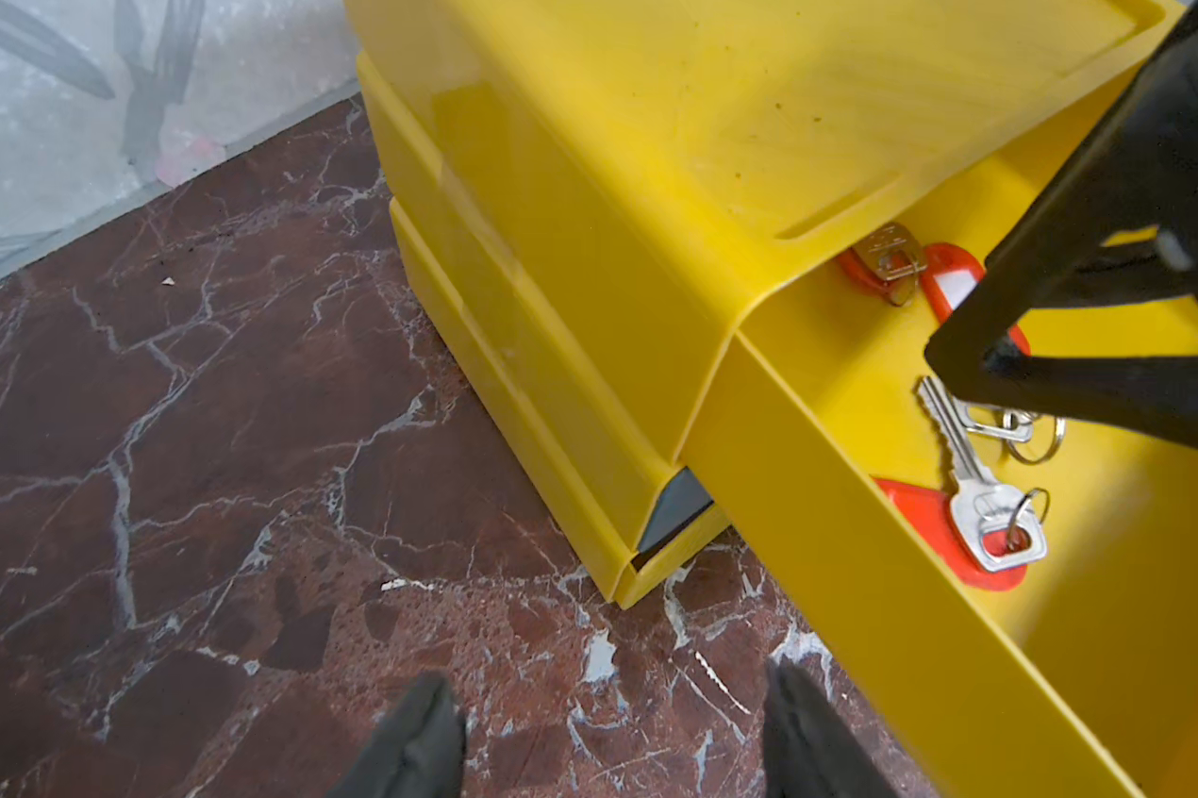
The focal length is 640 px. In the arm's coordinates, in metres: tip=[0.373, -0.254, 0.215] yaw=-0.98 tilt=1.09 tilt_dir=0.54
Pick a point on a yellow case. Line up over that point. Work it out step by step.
Yellow case: pixel (723, 41)
Going straight down, the gripper lands at: (564, 778)
Offset right in the picture ≈ 0.028 m
Offset up in the picture ≈ 0.133 m
Picture right, in the arm's axes = (cos(yaw), sin(yaw)) = (cos(-0.98), sin(-0.98)) = (0.557, -0.830)
Picture up, in the arm's axes = (-sin(yaw), cos(yaw)) = (0.830, 0.557)
Move = offset right × picture right + offset up × picture up = 0.028 × (0.557, -0.830) + 0.133 × (0.830, 0.557) = (0.126, 0.051) m
Goal = tip + move = (0.373, -0.254) + (0.126, 0.051) = (0.499, -0.203) m
Distance to move = √(0.126² + 0.051²) = 0.136 m
Lined up before moving (within 0.02 m)? 0.136 ≥ 0.02, so no
